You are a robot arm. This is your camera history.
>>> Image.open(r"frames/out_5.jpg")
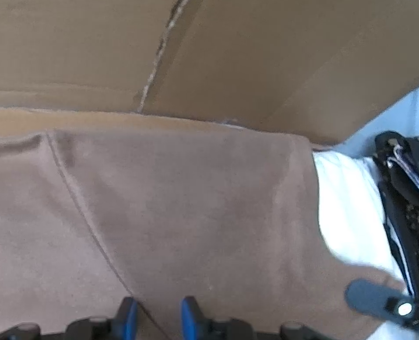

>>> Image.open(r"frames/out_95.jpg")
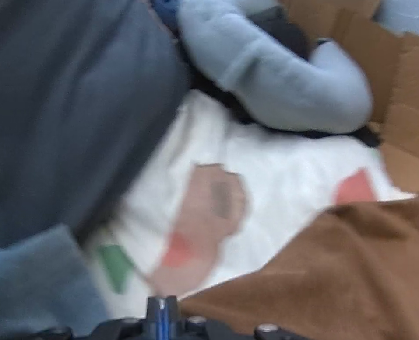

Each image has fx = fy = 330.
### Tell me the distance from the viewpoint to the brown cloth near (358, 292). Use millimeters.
263

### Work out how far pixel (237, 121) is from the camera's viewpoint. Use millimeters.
411

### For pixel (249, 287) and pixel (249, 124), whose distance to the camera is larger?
pixel (249, 124)

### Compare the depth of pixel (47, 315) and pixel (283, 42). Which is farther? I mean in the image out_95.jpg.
pixel (283, 42)

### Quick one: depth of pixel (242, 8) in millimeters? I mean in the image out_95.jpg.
398

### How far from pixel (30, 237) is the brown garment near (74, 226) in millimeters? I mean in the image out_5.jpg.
26

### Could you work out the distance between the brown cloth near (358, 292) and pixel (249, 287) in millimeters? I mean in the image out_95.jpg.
114

